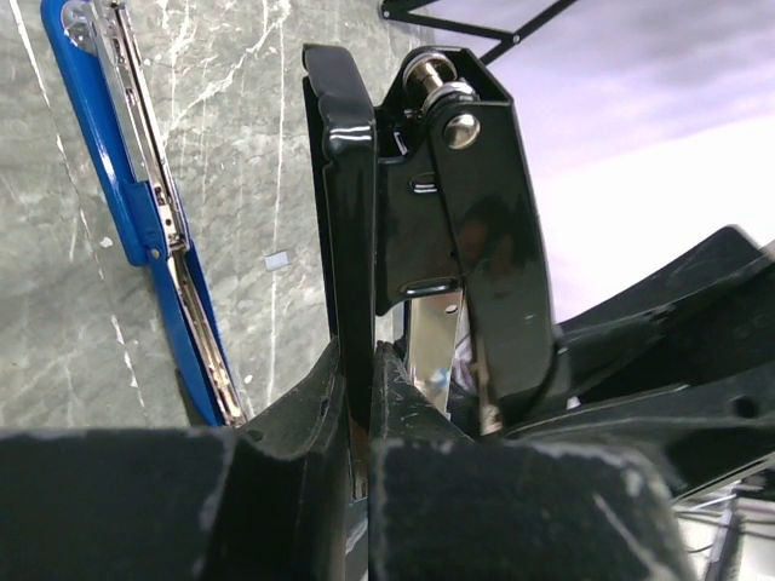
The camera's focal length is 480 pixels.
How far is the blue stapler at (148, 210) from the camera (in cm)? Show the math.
Actual size ≈ 3.8 cm
Opposite edges: (116, 221), (179, 200)
Size in pixels = √((179 − 116)² + (221 − 200)²) = 66 px
Depth = focal length × actual size / size in pixels = 480 × 3.8 / 66 = 27.6 cm
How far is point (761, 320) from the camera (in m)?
0.175
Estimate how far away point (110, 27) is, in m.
0.252
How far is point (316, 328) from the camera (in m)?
0.438
